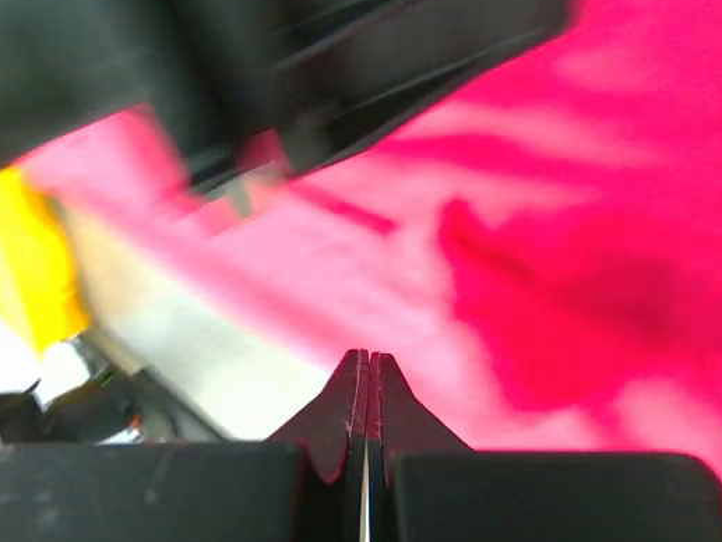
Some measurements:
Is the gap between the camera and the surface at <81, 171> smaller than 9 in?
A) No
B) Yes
A
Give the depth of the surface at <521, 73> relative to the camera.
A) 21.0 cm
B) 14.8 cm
B
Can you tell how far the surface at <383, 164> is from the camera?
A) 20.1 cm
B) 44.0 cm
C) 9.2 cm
A
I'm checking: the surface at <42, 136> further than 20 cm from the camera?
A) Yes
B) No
B
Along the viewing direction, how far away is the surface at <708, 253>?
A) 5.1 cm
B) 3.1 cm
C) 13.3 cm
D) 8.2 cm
C
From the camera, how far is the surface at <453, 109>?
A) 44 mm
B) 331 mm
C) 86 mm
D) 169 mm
D
